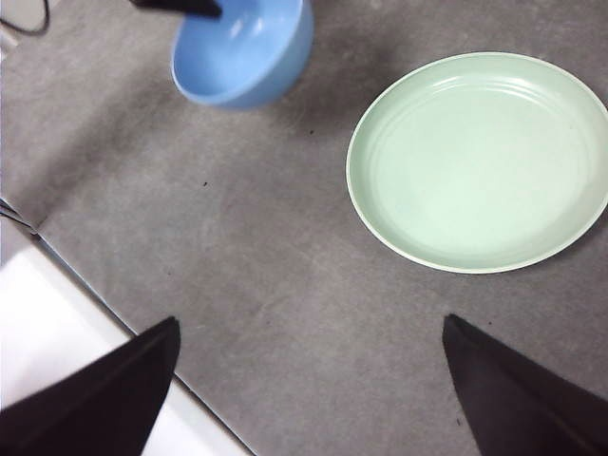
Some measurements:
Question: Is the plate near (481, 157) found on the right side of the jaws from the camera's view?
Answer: Yes

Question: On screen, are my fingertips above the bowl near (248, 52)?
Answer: No

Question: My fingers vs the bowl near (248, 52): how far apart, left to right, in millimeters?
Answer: 62 millimeters to the left

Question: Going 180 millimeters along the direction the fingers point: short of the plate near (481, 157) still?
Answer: Yes

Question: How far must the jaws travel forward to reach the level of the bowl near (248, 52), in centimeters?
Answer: 34.8 centimeters

